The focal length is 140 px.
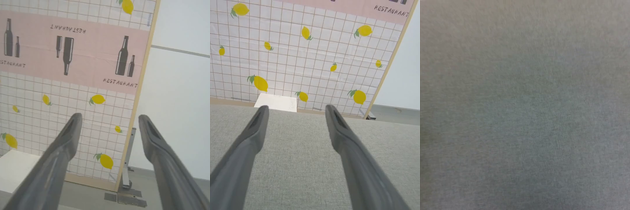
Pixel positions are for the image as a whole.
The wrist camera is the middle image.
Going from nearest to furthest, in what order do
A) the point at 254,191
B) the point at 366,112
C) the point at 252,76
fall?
the point at 254,191 < the point at 252,76 < the point at 366,112

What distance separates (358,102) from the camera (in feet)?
3.077

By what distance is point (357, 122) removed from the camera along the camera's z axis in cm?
37.4

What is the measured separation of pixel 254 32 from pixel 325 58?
381mm

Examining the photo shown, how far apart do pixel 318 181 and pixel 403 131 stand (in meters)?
0.273

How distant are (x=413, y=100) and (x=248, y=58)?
1251mm

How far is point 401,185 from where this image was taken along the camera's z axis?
22.8cm

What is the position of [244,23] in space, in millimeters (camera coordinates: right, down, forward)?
(-334, -394, 622)

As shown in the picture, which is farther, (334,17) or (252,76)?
(252,76)

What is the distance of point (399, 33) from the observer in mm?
761

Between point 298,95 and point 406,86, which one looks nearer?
point 298,95

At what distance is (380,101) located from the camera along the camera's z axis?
47.20 inches

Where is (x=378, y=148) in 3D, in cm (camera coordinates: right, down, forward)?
(11.7, 8.1, 29.2)

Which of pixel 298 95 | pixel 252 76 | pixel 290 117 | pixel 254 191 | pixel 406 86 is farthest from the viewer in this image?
pixel 406 86

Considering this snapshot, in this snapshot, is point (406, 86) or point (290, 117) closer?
point (290, 117)

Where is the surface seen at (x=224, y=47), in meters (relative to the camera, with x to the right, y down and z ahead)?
(-0.462, -0.299, 0.659)

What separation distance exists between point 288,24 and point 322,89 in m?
0.394

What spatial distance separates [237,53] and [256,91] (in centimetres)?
23.2

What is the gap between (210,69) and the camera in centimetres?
70.1

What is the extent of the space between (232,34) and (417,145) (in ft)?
2.673

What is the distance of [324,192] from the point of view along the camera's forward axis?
18.9 centimetres

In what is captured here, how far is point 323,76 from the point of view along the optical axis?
2.690ft

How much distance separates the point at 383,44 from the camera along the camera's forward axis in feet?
2.544
